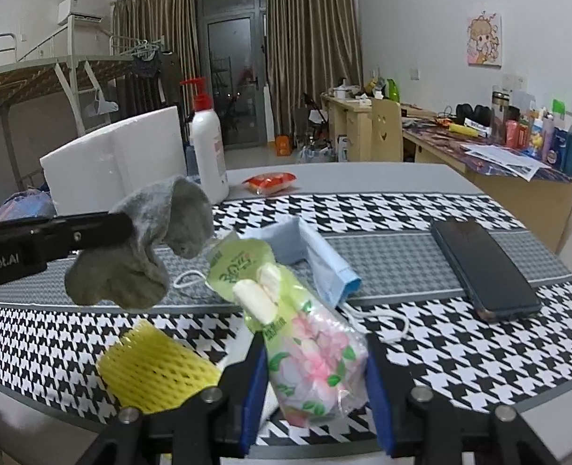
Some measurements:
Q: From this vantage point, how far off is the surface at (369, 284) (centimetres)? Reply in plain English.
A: The distance from the camera to the surface at (369, 284) is 25.4 centimetres.
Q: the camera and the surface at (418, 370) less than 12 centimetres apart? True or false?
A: false
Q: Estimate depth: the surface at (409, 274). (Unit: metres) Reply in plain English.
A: The distance from the camera to the surface at (409, 274) is 0.261 metres.
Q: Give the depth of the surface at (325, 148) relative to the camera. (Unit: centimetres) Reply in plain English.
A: From the viewpoint of this photo, the surface at (325, 148) is 251.9 centimetres away.
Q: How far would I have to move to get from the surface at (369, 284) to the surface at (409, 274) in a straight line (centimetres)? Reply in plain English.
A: The actual distance between the surface at (369, 284) and the surface at (409, 274) is close to 4.4 centimetres.
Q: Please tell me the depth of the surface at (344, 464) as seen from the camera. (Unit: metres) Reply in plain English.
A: From the viewpoint of this photo, the surface at (344, 464) is 0.120 metres away.
